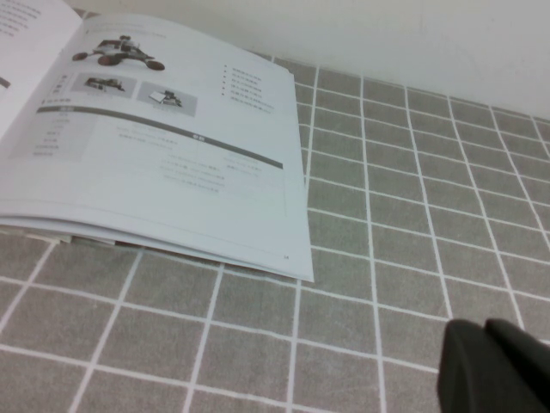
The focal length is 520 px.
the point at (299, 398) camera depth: 10.8 inches.
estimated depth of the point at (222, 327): 11.5 inches.
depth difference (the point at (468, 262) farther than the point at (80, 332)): 4.7 inches.
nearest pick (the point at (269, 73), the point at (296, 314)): The point at (296, 314).
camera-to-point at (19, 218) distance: 11.5 inches.
